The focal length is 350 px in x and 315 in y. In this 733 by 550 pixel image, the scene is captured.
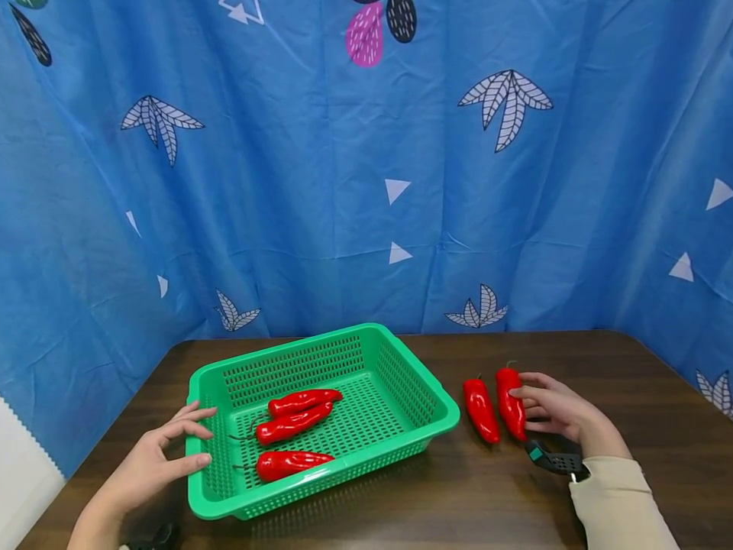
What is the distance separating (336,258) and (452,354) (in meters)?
0.34

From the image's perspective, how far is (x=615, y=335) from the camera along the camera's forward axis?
31.02 inches

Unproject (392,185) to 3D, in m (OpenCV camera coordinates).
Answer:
(0.048, -0.186, 0.662)

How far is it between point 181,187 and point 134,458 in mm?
496

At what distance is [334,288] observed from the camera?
735 millimetres

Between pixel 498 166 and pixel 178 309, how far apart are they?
68.8 centimetres

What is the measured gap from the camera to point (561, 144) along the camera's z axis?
0.62 metres

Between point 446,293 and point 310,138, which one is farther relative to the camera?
point 446,293

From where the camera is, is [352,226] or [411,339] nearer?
[352,226]

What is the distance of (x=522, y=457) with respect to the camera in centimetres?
52.0

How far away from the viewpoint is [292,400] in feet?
1.91

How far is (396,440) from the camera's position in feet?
1.46

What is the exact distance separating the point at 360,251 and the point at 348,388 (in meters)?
0.29

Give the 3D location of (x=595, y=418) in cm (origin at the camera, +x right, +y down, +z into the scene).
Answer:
(28.6, 20.0, 46.8)

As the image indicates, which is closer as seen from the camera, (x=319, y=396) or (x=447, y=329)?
(x=319, y=396)

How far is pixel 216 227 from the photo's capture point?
2.200 ft

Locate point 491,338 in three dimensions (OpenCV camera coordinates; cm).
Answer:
(28.2, 15.9, 82.2)

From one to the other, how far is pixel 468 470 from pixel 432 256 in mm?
411

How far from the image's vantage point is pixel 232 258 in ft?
2.34

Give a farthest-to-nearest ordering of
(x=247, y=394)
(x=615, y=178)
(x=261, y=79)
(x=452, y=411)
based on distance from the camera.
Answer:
1. (x=615, y=178)
2. (x=247, y=394)
3. (x=261, y=79)
4. (x=452, y=411)

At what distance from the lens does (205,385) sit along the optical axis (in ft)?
1.77

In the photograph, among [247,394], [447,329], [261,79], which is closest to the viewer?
[261,79]

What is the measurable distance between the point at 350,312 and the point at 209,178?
41.4 centimetres
